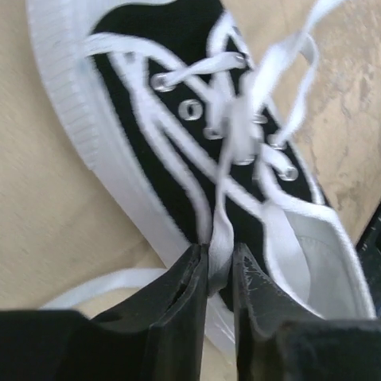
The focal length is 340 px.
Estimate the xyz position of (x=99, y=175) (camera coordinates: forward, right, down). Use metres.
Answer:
(0.166, -0.041, -0.007)

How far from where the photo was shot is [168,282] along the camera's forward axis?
9.8cm

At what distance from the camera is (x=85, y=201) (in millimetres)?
179

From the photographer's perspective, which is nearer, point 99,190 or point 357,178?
point 99,190

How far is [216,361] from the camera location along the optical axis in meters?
0.220

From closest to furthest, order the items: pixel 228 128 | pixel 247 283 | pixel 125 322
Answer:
pixel 125 322 < pixel 247 283 < pixel 228 128

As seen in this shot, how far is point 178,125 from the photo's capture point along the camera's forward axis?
14.5cm

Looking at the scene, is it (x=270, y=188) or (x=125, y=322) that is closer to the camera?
(x=125, y=322)

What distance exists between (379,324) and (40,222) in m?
0.165

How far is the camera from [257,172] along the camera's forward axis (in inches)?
5.69

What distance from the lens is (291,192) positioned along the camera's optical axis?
0.150 metres

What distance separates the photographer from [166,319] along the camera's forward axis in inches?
2.76

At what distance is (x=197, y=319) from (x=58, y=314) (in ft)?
0.249

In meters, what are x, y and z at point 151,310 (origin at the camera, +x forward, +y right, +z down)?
(0.078, -0.008, 0.027)

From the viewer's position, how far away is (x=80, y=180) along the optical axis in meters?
0.178

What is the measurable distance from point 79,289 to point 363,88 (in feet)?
0.921

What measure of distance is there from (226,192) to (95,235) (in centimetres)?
7.7
